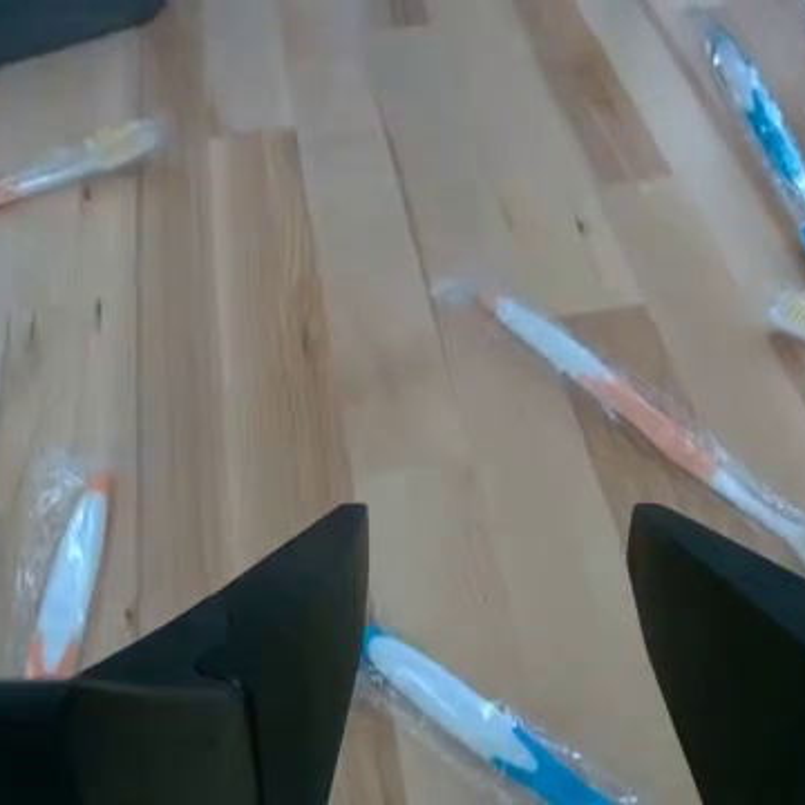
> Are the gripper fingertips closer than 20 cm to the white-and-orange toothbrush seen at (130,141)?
no
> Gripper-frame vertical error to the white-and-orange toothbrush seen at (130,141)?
up: 5.8 cm
